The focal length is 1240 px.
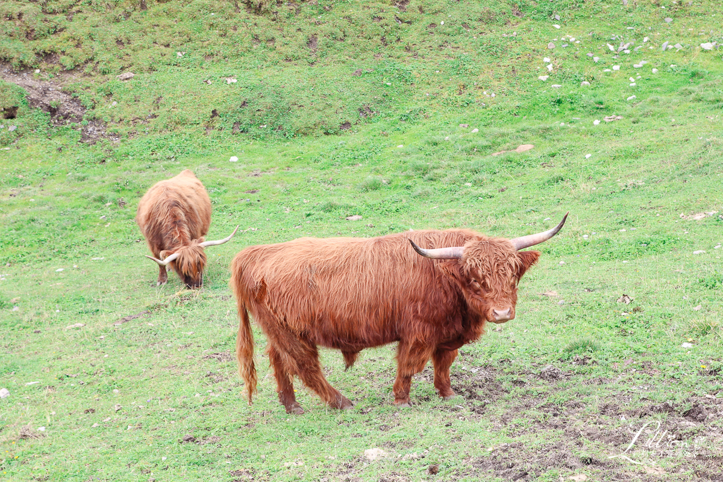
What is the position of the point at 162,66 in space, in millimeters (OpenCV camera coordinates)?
(-6464, -5662, 40187)

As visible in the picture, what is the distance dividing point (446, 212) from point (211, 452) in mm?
14963

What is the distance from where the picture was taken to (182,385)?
1445 cm

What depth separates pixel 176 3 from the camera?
43.7 meters

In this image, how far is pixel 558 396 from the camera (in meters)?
10.9

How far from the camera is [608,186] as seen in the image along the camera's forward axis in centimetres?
2472

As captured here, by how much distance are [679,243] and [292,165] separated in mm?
16730

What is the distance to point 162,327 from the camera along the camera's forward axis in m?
18.8

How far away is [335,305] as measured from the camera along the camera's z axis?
11.8 m

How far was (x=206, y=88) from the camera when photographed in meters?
38.3

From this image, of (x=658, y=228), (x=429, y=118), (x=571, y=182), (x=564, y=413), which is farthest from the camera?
(x=429, y=118)

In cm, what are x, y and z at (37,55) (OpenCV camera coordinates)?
(-1052, -600, 4012)

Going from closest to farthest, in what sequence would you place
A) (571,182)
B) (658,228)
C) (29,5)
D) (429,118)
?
1. (658,228)
2. (571,182)
3. (429,118)
4. (29,5)

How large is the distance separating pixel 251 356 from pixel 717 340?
4.66 meters

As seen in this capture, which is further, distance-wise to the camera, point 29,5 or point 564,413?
point 29,5

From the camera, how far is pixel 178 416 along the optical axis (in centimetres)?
1298

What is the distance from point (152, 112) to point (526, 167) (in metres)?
13.4

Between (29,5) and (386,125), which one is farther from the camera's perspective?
(29,5)

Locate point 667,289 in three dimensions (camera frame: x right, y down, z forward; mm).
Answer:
(3667, 581, 14820)

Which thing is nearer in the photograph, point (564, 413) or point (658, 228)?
point (564, 413)

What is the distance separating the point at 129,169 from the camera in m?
33.5

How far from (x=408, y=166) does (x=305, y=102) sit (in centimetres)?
703

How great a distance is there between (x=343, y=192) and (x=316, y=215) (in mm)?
2652
